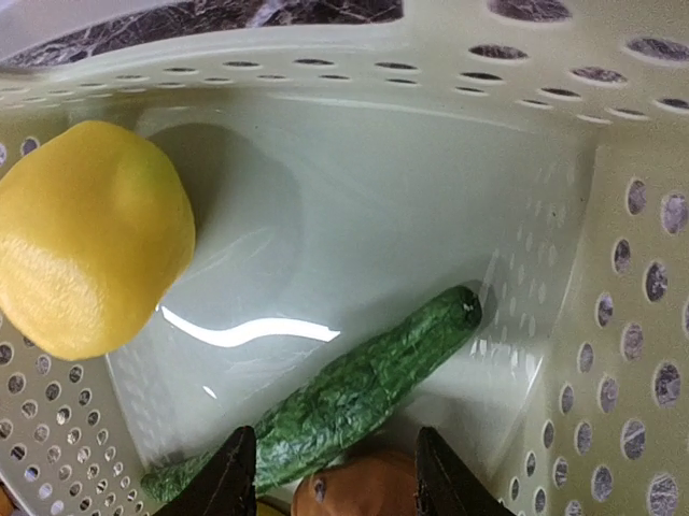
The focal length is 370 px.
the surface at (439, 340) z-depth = 9.9 centimeters
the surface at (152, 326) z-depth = 14.2 centimeters
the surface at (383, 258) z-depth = 10.7 centimeters
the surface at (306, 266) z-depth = 11.4 centimeters
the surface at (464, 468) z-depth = 6.9 centimeters
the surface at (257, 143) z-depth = 10.5 centimeters
